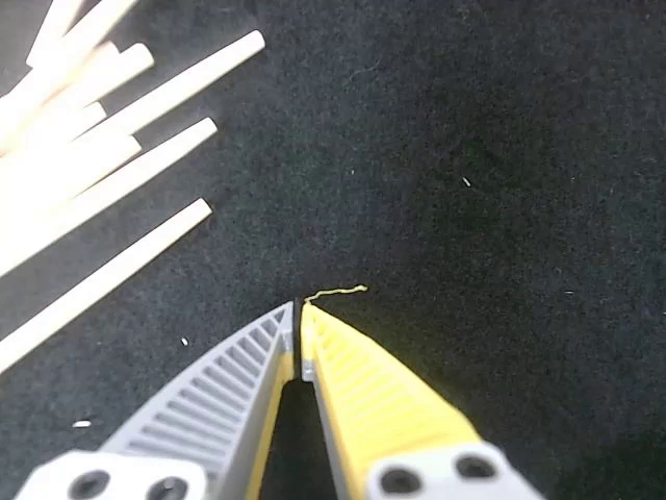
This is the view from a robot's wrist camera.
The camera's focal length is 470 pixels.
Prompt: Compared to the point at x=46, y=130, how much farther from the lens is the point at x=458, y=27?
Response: 2.5 cm

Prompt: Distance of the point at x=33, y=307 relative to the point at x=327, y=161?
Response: 8.4 cm

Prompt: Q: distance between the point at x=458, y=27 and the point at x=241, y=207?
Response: 8.4 cm

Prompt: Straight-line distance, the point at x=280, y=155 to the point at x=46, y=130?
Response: 5.8 cm

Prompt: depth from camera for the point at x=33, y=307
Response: 11.9 cm

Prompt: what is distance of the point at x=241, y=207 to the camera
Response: 12.9 cm

